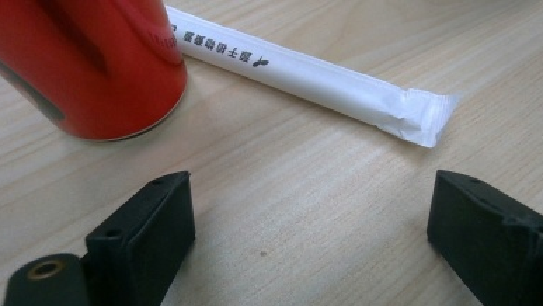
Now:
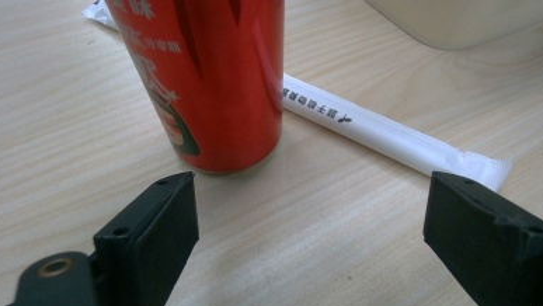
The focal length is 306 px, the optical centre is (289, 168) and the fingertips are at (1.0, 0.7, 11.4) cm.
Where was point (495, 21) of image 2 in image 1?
out of view
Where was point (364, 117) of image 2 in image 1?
[285, 58]
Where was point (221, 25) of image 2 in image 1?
out of view
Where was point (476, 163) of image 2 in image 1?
[420, 101]
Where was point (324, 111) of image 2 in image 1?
[236, 55]
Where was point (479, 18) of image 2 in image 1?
out of view
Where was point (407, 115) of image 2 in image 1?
[344, 55]
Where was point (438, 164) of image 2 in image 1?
[373, 107]
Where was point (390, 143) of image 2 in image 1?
[317, 87]
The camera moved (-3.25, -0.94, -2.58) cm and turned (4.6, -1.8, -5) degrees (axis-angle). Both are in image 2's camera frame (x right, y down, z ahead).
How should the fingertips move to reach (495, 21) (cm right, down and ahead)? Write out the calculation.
In image 1: out of view, so can't triangulate
Depth: about 20.1 cm
Right of the camera: about 13.8 cm
Down from the camera: about -9.8 cm
Offset = (right, down, depth) - fingertips = (13.8, -9.8, 20.1) - (1.0, 0.7, 11.4) = (12.8, -10.5, 8.7) cm
Between the fingers? no
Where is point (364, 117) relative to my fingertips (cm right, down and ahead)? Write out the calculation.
In image 1: (285, 58)
Lens distortion: small
With the camera's turn undone = (285, 58) rotated by (-4.6, 1.8, 5) degrees = (303, 85)
Disparity in x = 303 - 364 = -61 px
Pixels from centre = 303 - 289 = 14 px
Depth = (focal length * move right - pixels from centre * move ahead) / disparity = (306 * (-3.25) - 14 * (-2.58)) / (-61) = (-994.5 - (-36.12)) / (-61) = -958.38 / (-61) = 15.7 cm
Right of the camera = (x - centre x) * depth / focal length = (364 - 289) * 15.7 / 306 = 3.8 cm
Down from the camera = (y - centre y) * depth / focal length = (117 - 168) * 15.7 / 306 = -2.6 cm
Offset = (right, down, depth) - fingertips = (3.8, -2.6, 15.7) - (1.0, 0.7, 11.4) = (2.8, -3.3, 4.3) cm
Between the fingers? no
